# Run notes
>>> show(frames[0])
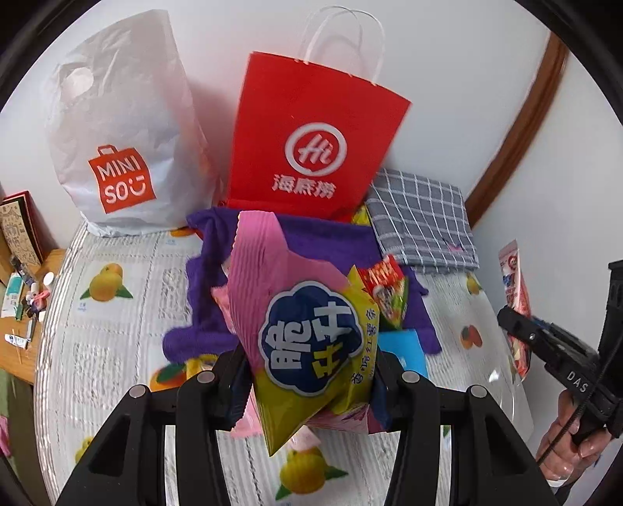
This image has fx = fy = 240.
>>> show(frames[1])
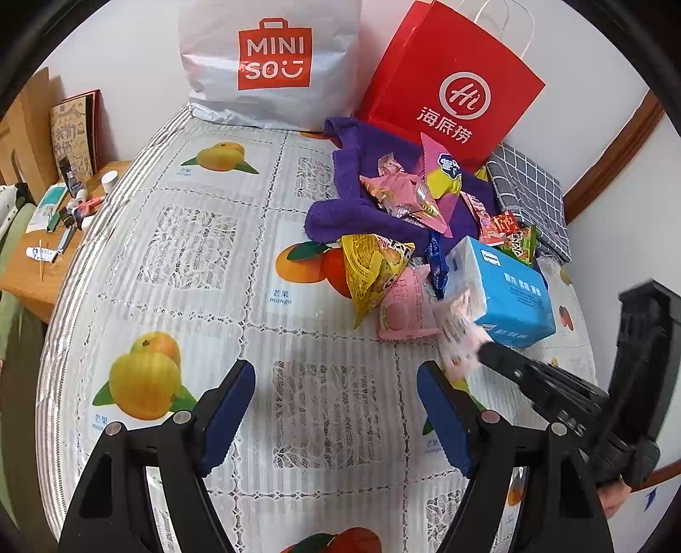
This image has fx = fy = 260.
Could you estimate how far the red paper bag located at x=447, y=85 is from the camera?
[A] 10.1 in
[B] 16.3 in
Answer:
[A] 10.1 in
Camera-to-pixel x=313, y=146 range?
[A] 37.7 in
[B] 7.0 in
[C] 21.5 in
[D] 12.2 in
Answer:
[D] 12.2 in
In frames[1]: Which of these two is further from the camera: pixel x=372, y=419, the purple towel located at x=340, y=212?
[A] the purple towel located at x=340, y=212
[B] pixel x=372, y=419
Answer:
[A] the purple towel located at x=340, y=212
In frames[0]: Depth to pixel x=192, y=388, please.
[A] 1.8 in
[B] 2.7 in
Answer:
[B] 2.7 in
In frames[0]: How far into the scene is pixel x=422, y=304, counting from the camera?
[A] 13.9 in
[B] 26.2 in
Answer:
[A] 13.9 in
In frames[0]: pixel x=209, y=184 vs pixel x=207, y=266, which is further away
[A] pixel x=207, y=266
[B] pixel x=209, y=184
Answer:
[B] pixel x=209, y=184
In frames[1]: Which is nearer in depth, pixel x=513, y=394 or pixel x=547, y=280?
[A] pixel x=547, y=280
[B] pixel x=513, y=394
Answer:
[B] pixel x=513, y=394
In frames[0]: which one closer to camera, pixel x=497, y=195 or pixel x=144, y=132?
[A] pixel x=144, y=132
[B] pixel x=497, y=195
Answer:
[A] pixel x=144, y=132
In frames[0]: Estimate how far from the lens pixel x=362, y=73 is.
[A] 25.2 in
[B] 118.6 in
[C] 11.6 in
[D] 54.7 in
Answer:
[C] 11.6 in
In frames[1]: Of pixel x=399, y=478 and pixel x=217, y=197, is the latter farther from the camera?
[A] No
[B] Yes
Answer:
[B] Yes
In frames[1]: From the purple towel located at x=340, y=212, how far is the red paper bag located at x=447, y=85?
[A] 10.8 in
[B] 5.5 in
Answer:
[A] 10.8 in
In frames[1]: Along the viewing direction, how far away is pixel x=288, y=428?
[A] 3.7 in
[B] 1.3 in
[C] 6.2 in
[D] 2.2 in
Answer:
[C] 6.2 in
